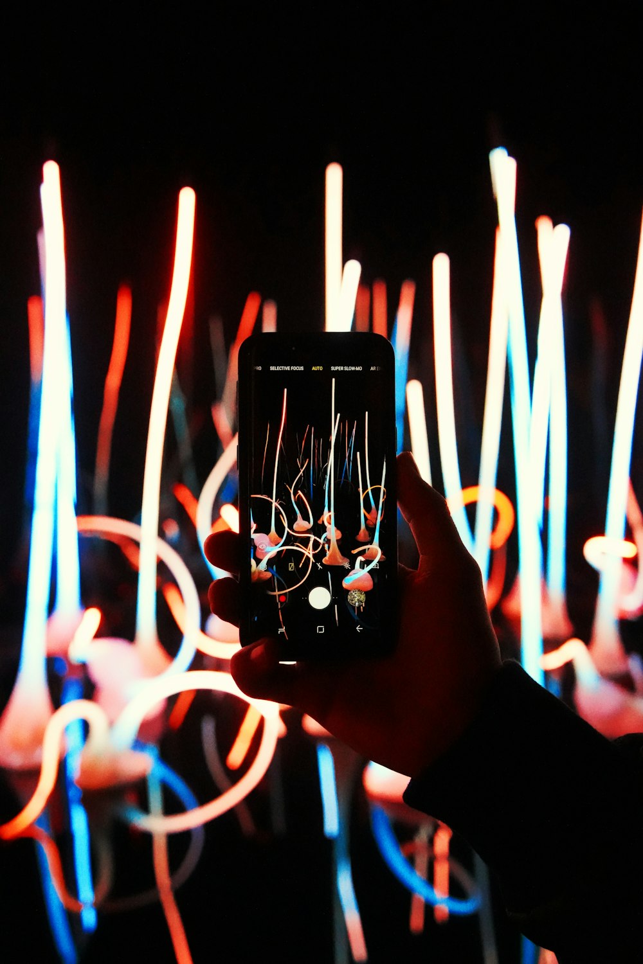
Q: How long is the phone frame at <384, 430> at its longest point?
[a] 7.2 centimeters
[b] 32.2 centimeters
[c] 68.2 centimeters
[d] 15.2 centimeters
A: [d]
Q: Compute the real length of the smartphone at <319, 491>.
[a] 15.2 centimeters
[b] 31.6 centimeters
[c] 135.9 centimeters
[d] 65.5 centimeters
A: [a]
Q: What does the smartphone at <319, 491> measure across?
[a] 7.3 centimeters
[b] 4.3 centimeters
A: [a]
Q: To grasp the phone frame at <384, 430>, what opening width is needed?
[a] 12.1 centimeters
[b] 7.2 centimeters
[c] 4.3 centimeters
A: [b]
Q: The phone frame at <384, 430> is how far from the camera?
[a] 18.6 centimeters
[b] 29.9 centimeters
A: [b]
